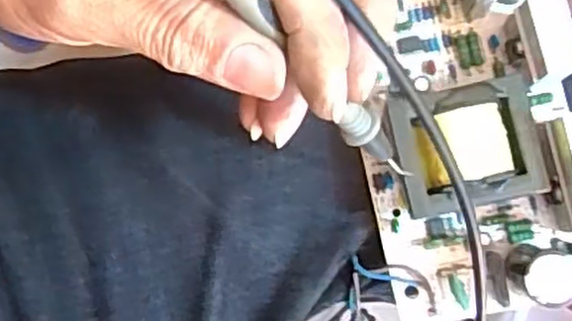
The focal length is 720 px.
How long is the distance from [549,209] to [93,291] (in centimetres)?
20.4

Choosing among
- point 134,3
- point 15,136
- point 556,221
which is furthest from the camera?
point 15,136

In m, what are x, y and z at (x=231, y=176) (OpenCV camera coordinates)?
(-0.024, 0.007, 0.322)

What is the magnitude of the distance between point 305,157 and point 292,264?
0.167ft

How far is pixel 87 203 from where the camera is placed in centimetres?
32.8

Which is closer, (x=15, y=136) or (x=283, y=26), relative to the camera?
(x=283, y=26)

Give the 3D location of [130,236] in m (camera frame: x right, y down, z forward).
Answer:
(-0.070, 0.034, 0.327)

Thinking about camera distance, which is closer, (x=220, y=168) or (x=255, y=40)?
(x=255, y=40)

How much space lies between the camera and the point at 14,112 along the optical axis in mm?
346

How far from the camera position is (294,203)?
32.4cm

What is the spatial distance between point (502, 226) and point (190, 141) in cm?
14.0

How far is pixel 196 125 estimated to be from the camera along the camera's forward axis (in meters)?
0.322

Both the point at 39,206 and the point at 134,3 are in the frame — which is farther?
the point at 39,206

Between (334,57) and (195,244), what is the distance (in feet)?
0.498

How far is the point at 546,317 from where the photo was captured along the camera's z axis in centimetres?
76.8

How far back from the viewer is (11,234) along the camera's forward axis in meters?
0.330

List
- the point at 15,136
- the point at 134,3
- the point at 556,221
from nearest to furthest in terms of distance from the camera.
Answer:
the point at 134,3
the point at 556,221
the point at 15,136

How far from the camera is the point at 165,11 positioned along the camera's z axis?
19.9 cm

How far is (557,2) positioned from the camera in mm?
275

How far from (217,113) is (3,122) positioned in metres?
0.104

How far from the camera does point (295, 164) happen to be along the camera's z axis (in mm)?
320

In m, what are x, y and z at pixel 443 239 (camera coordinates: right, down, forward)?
(0.067, 0.034, 0.311)
